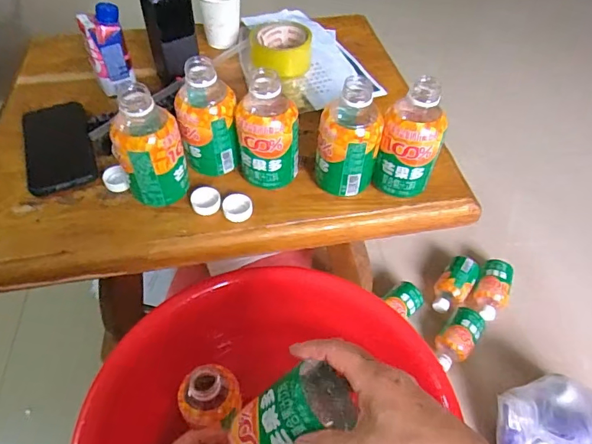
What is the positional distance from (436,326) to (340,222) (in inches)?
21.38

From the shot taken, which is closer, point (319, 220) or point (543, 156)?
point (319, 220)

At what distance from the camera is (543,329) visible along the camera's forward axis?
3.503 ft

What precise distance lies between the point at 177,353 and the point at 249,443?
0.576 ft

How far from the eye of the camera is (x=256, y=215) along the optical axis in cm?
50.8

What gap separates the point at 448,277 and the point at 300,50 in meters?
0.575

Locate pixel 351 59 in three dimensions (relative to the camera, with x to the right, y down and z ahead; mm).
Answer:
(89, -258, 716)

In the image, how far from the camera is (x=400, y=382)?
331 millimetres

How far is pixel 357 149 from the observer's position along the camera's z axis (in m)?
0.466

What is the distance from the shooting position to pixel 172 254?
1.607ft

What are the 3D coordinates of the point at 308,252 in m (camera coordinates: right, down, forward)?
(0.025, 0.061, 0.894)

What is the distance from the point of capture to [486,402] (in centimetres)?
88.6

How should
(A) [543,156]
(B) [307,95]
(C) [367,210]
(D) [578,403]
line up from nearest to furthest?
(C) [367,210]
(B) [307,95]
(D) [578,403]
(A) [543,156]

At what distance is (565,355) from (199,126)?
98.3 centimetres

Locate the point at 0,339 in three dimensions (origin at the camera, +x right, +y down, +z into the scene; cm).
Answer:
(-58.3, 23.3, 89.1)

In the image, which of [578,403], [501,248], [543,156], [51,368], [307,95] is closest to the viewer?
[307,95]

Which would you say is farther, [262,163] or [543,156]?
[543,156]

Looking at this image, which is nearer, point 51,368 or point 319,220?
point 319,220

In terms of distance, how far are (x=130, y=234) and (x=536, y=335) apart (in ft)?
3.273

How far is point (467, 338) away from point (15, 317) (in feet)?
2.964

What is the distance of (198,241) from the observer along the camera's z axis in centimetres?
49.4

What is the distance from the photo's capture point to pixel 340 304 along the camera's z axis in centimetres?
52.6

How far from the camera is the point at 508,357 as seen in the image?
0.931 metres
